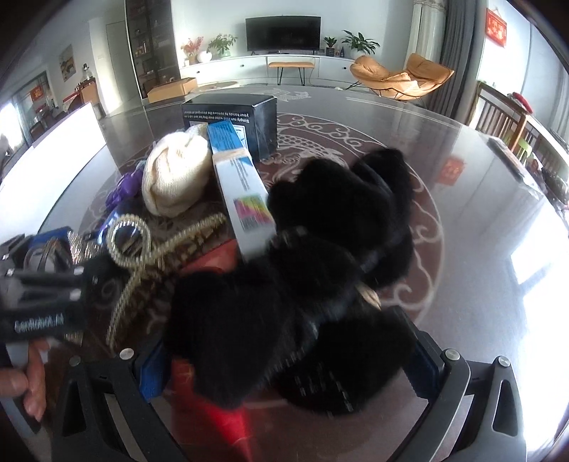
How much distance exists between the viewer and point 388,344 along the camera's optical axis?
68mm

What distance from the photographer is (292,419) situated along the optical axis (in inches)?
3.15

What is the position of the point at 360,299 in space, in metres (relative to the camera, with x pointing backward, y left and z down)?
(-0.080, -0.028, 0.022)

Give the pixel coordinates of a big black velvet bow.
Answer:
[285,302]

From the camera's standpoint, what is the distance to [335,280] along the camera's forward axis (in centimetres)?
6.1

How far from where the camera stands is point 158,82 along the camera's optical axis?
214.9 centimetres

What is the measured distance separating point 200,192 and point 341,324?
132 mm

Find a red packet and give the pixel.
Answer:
(213, 419)

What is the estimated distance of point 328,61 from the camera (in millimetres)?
1855

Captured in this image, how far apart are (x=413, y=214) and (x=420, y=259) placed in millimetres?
46

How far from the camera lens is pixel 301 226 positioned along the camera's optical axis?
0.070m

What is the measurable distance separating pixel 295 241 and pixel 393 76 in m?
1.841

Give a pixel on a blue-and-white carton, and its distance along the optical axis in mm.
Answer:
[238, 185], 113 mm

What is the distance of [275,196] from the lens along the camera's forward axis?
7.5cm

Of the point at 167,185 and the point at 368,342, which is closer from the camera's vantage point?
the point at 368,342

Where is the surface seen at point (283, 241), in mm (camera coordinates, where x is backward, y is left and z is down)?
(-72, 2, -1)

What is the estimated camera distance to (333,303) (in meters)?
0.060

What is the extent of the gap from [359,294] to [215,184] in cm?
13.1

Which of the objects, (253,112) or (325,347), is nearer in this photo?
(325,347)

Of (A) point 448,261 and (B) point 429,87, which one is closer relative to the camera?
(A) point 448,261
